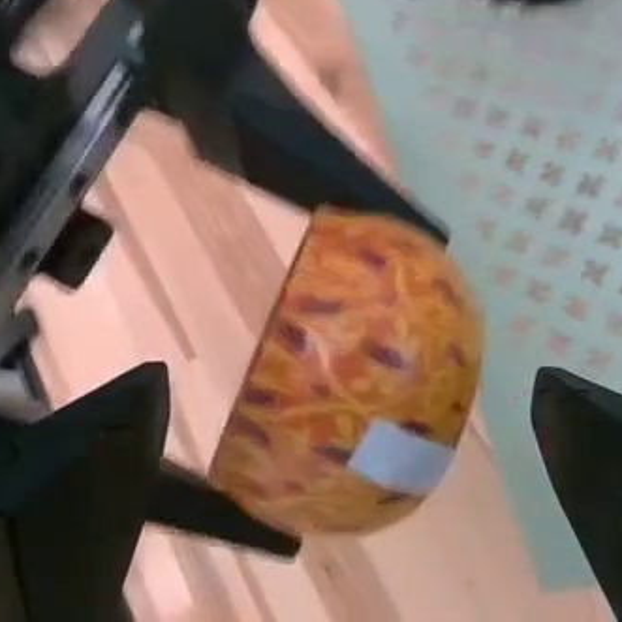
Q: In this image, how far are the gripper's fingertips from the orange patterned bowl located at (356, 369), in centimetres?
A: It measures 1.6 cm.
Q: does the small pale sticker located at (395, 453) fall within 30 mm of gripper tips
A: yes
